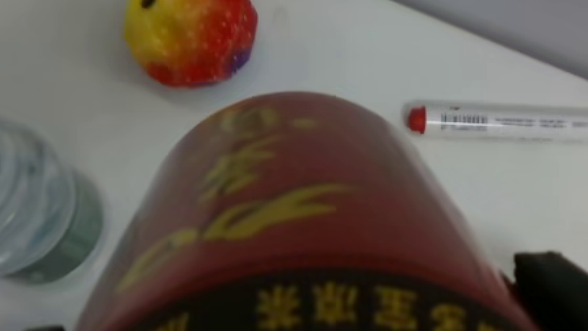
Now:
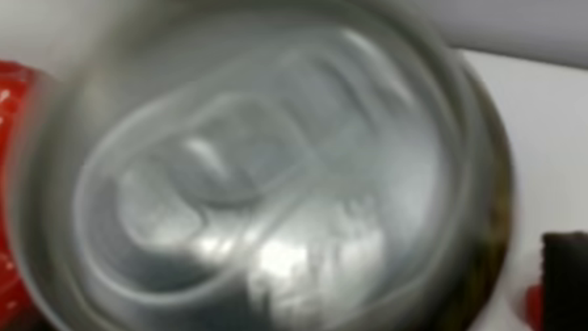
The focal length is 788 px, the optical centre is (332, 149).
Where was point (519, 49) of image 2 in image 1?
[453, 15]
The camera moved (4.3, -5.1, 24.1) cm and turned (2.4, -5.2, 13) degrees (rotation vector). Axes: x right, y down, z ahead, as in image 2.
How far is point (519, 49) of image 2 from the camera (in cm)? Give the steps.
Same point in image 1: (453, 15)
Lens distortion: small
Corrected for the turn = (453, 15) rotated by (-2.4, 5.2, -13) degrees = (496, 15)
Shift in y = 15 - 49 = -34 px
Pixels from centre = 15 - 149 = -134 px
Depth = (focal length * move down - pixels from centre * move ahead) / shift = (788 * (-5.1) - (-134) * 24.1) / (-34) = (-4018.8 - (-3229.4)) / (-34) = -789.4 / (-34) = 23.2 cm
